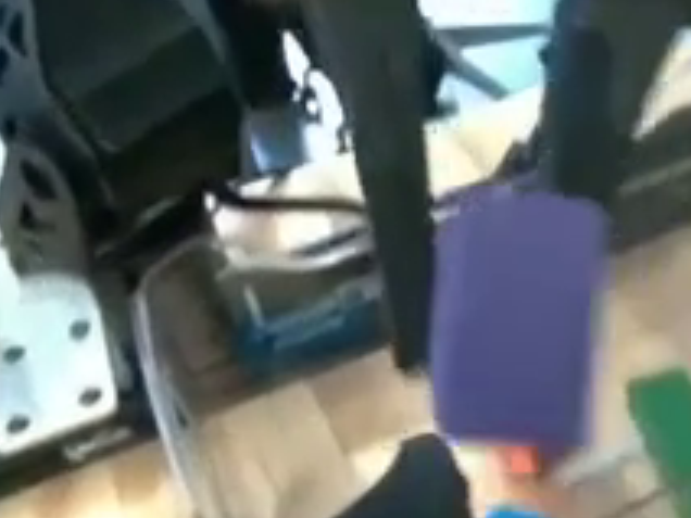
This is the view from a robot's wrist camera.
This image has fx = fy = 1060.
<question>Which is further into the scene, pixel (565,83) or pixel (174,79)? Use a full sentence.</question>
<answer>Depth comparison of pixel (565,83) and pixel (174,79): the farther is pixel (174,79).</answer>
<question>Do you think pixel (402,229) or pixel (148,340) is closer to the camera? Use a full sentence.</question>
<answer>Of pixel (402,229) and pixel (148,340), the shallower in depth is pixel (402,229).</answer>
<question>Which is closer to the camera if you compare pixel (686,288) and pixel (568,223)? Use a full sentence.</question>
<answer>Comparing how far pixel (686,288) and pixel (568,223) are from the camera, the nearer is pixel (568,223).</answer>
<question>From the camera, how far is pixel (63,418)? Use a full sentence.</question>
<answer>In this image, the depth of pixel (63,418) is roughly 44.7 cm.</answer>
<question>Using depth, how far is pixel (568,223) from pixel (565,83)? Use a full sentence.</question>
<answer>The straight-line distance between pixel (568,223) and pixel (565,83) is 2.9 cm.</answer>
<question>how far is it pixel (402,229) to pixel (148,340)
Use a full sentence.</question>
<answer>Pixel (148,340) lies at a distance from pixel (402,229) of about 26.5 cm.</answer>
<question>Give me the direct distance from pixel (686,288) to pixel (63,418). Use a full sentence.</question>
<answer>The real-world distance between pixel (686,288) and pixel (63,418) is approximately 26.8 cm.</answer>
